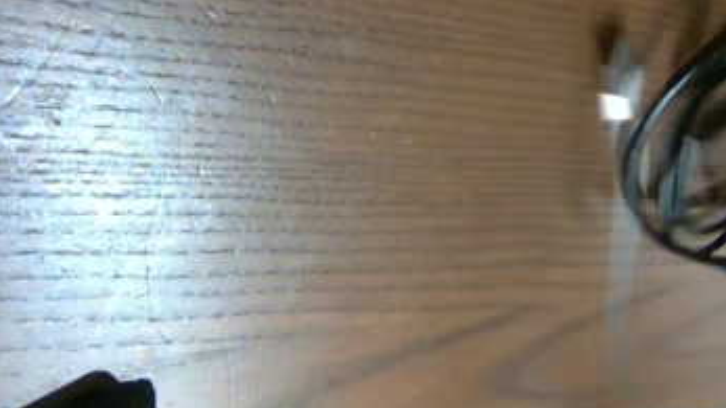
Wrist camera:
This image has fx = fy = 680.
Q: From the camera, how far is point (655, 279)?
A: about 0.292 m
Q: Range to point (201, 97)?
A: about 0.166 m
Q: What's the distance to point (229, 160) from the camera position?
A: about 0.179 m
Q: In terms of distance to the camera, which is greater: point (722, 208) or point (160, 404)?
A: point (722, 208)
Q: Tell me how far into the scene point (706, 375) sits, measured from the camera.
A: about 0.380 m
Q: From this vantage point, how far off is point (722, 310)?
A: about 0.337 m
